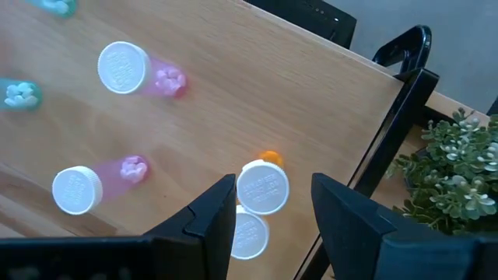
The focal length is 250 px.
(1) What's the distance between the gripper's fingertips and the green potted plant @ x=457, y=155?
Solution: 14.5 cm
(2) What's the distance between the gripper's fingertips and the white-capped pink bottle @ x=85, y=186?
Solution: 10.6 cm
